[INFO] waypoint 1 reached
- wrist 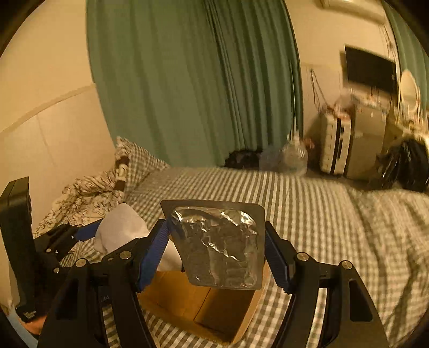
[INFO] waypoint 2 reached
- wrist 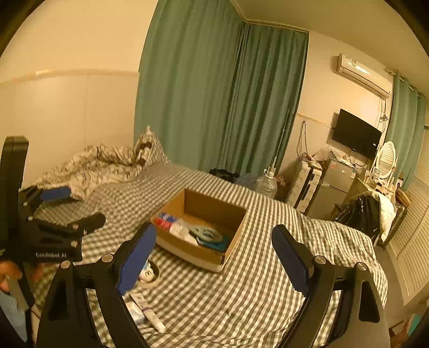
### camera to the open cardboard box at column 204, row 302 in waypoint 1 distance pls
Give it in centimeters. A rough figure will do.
~25 cm

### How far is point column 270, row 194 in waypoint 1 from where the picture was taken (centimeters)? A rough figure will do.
~45 cm

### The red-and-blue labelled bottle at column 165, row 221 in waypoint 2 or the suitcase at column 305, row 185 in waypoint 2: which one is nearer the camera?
the red-and-blue labelled bottle

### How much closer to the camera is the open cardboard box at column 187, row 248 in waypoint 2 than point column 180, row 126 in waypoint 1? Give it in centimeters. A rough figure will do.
85 cm

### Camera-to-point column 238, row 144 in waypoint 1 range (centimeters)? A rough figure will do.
~223 cm

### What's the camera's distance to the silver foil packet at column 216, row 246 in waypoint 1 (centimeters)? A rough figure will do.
~11 cm

